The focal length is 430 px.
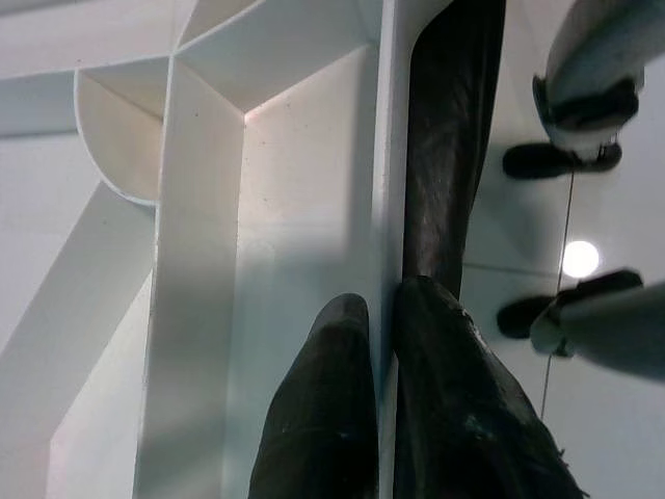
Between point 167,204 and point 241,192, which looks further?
point 241,192

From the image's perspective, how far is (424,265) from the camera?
10.7 centimetres

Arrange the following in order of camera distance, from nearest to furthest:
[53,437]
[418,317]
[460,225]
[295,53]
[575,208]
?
[418,317] < [460,225] < [295,53] < [53,437] < [575,208]

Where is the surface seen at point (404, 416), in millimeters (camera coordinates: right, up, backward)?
(16, -37, -94)

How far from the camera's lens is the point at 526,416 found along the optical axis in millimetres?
62

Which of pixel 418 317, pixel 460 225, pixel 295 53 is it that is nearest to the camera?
pixel 418 317

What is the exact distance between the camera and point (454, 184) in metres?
0.109

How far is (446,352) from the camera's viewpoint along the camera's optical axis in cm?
7.0

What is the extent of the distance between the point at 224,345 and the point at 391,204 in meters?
0.081

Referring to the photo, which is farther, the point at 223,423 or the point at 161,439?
the point at 223,423

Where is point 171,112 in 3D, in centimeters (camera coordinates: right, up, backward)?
(-5.1, 4.4, -13.0)

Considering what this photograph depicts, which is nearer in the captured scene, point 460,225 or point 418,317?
point 418,317

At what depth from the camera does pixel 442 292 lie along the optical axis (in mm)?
88

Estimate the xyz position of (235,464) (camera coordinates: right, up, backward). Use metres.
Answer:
(-0.032, -0.069, -0.135)

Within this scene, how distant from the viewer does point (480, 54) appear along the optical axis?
0.373 feet

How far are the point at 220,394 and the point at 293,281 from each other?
0.152 ft

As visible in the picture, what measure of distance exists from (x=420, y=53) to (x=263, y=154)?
65 millimetres

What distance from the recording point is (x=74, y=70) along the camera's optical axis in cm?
14.1

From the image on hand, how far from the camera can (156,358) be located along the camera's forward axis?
0.389 ft

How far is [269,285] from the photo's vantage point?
0.144 metres

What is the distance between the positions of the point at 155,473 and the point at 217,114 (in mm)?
116

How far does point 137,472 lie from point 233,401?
1.50 inches

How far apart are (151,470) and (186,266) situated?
2.30 inches
